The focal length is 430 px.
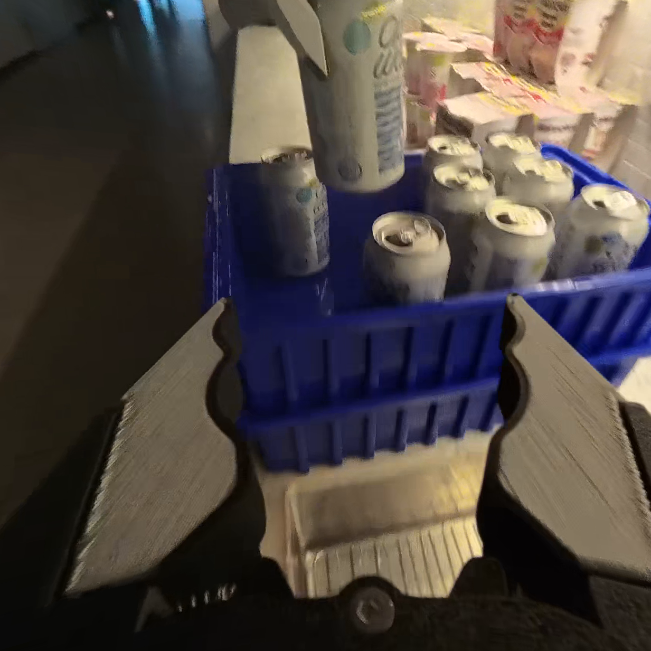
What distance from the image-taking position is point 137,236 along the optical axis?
8.278 ft

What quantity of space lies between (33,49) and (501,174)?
6652mm

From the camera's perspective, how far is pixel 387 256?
296mm

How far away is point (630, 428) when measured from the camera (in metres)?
0.08

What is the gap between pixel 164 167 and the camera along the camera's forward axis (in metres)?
3.21

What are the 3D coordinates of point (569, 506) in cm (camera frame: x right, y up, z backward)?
(4.0, -2.9, -6.3)

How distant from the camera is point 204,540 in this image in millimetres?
66

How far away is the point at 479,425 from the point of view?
424 mm

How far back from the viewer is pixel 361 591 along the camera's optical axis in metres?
0.06

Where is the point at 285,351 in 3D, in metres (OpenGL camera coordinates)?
(-0.024, -0.018, -0.294)

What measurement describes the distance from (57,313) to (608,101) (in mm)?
2172

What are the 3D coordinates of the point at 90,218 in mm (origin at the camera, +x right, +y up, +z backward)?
(-1341, 623, -2682)

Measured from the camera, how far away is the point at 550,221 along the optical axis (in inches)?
12.48

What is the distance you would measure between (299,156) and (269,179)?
0.123ft

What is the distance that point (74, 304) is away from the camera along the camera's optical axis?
2.09m

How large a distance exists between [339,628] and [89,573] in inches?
1.45
